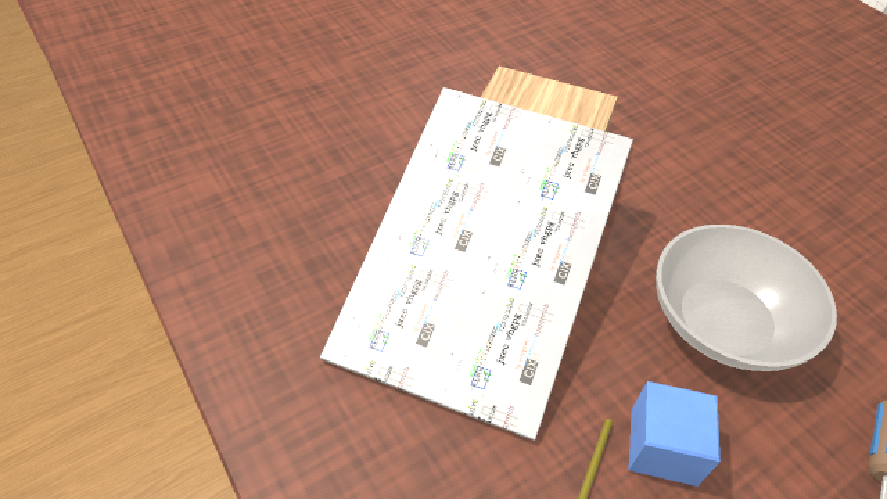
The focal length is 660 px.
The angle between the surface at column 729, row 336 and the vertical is 90 degrees.
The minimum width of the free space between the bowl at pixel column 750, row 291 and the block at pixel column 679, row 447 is 0.029 meters.
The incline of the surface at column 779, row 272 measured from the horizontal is 53 degrees.
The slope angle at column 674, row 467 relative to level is 90 degrees.
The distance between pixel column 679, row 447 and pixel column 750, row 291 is 0.155 meters.
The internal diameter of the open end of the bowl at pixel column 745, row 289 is 0.103 meters.
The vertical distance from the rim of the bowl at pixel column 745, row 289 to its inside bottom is 0.030 meters.
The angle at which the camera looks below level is 51 degrees.
